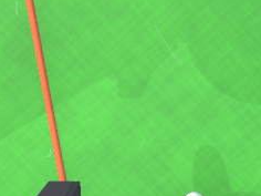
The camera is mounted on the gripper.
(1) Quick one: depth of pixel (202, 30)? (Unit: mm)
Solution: approximately 243mm
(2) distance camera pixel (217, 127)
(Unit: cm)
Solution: approximately 25cm
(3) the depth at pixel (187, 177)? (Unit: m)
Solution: approximately 0.26m
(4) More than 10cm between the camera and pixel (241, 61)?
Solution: yes
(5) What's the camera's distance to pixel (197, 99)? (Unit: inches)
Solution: approximately 10in
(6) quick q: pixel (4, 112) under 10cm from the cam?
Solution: no
